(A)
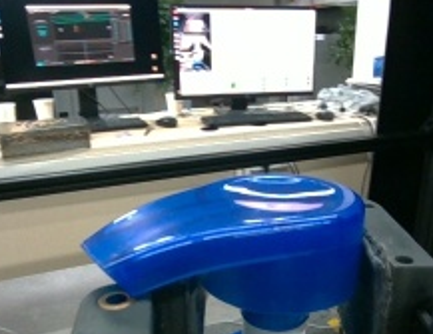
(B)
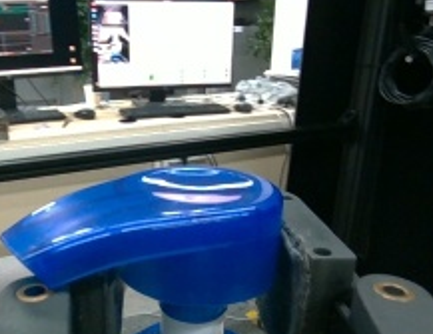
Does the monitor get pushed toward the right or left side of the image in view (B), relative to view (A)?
Left
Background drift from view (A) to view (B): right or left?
Left
